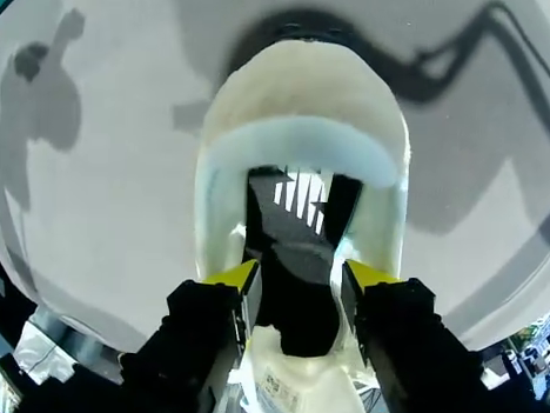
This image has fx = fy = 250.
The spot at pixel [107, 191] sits 7.4 inches from the camera.
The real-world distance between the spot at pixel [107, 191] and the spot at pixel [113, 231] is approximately 1.7 inches.
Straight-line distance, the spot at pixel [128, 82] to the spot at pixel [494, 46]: 11.1 inches.
